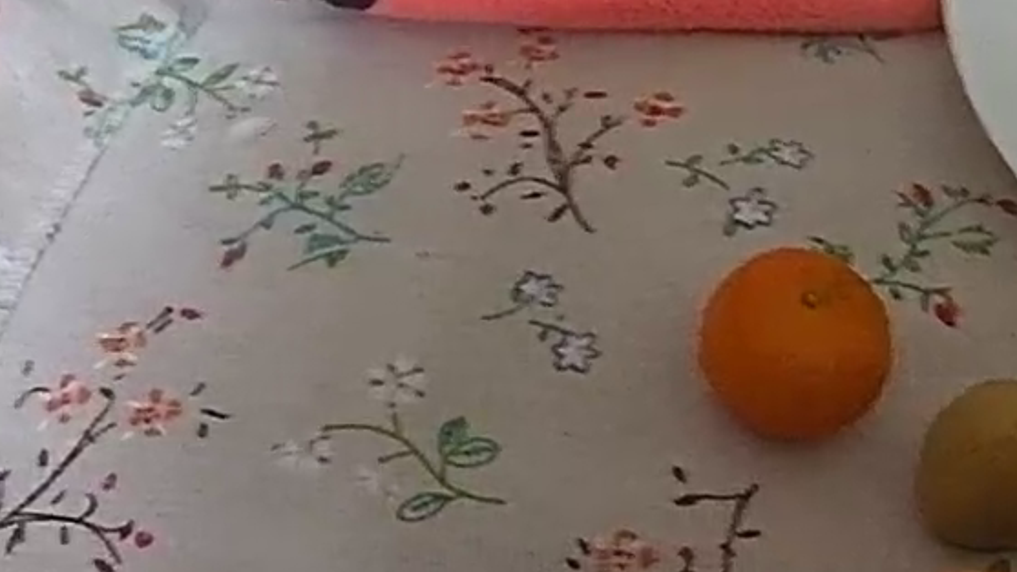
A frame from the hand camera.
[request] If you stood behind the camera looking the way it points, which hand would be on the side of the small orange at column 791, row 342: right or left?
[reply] Right.
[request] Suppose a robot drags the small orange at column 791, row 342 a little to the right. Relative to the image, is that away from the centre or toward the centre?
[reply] Away from the centre.
